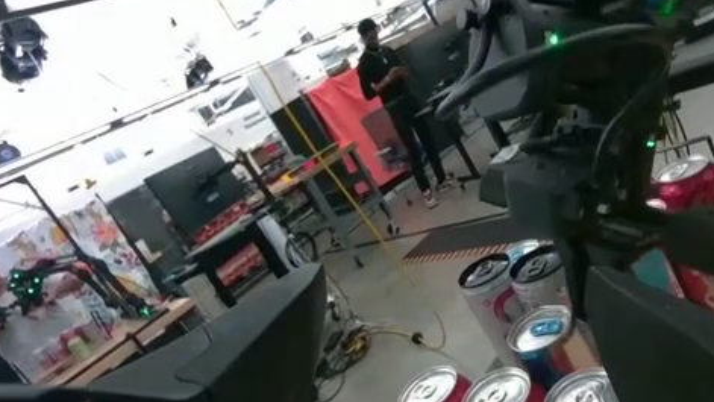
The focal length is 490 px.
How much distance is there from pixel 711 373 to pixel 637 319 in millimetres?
18

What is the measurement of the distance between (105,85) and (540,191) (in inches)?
188.64

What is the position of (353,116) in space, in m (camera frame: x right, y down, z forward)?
(-0.016, -0.858, 5.015)

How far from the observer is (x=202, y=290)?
3.45 meters

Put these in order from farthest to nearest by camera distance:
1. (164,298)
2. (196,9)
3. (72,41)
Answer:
(196,9), (72,41), (164,298)

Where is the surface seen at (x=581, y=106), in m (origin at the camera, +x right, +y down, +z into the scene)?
(0.136, -0.057, 0.283)

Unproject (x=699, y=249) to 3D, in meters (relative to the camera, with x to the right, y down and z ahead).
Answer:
(0.191, 0.027, 0.252)

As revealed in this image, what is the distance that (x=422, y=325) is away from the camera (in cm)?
279.8

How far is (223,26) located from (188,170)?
2.05 meters

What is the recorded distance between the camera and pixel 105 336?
2794 mm

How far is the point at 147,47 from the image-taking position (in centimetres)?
452.5

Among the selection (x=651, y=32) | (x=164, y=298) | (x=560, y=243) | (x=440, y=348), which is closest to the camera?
(x=651, y=32)

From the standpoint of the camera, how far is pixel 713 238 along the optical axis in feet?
0.81

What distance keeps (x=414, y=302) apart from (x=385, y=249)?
1359 mm

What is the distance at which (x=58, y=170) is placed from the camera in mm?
4289

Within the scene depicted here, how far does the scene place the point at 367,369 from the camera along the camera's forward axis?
2.73 meters

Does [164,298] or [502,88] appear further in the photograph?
[164,298]

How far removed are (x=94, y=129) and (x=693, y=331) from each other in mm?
4901

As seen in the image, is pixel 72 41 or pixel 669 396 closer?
pixel 669 396

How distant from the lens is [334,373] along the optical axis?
9.552 ft

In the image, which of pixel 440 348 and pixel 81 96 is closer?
pixel 440 348

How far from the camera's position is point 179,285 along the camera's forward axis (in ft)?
10.46

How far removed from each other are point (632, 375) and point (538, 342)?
280 millimetres
